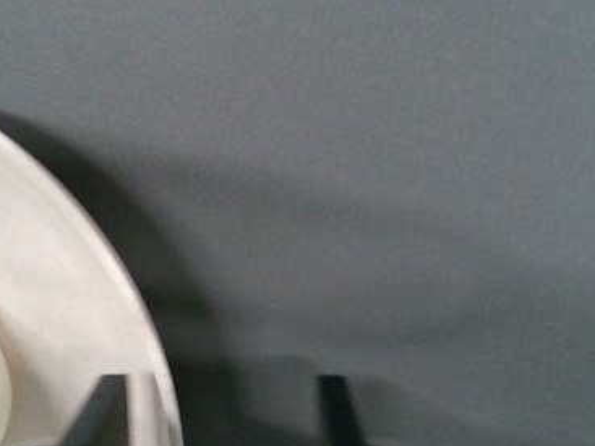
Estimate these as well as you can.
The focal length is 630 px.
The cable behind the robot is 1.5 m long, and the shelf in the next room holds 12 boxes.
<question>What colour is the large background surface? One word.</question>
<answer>grey</answer>
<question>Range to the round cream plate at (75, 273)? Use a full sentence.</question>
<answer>Along the camera's viewing axis, the round cream plate at (75, 273) is 16.6 cm out.</answer>
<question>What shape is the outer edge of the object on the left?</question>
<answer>a smooth curve</answer>
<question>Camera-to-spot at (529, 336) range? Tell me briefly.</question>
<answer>The depth of the spot at (529, 336) is 16.7 cm.</answer>
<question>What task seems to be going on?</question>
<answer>perhaps handling something on a plate</answer>
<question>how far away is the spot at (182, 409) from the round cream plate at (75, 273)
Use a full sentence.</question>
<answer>The segment joining the round cream plate at (75, 273) and the spot at (182, 409) has a length of 5.0 cm.</answer>
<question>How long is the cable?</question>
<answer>1.5 m</answer>
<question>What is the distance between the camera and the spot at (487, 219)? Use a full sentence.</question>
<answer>The spot at (487, 219) lies at roughly 16.1 cm from the camera.</answer>
